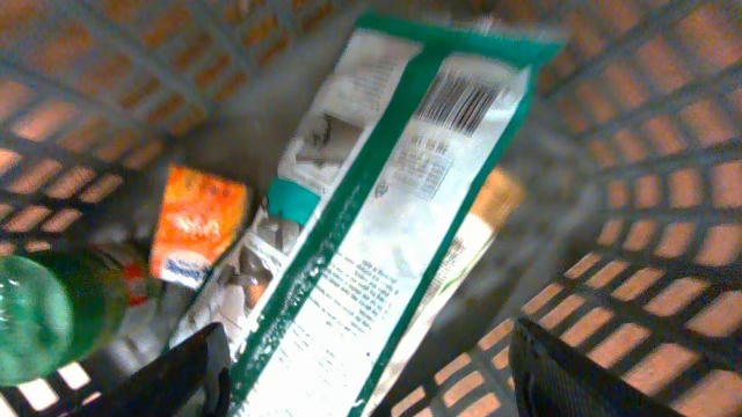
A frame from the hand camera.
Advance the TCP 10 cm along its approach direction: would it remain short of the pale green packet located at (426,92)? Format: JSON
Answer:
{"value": true}
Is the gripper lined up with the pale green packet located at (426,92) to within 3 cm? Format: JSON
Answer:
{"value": false}
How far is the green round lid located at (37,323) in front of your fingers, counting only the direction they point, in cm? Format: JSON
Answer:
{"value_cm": 7.0}
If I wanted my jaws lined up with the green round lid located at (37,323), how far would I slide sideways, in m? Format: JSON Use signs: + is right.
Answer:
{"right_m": -0.165}
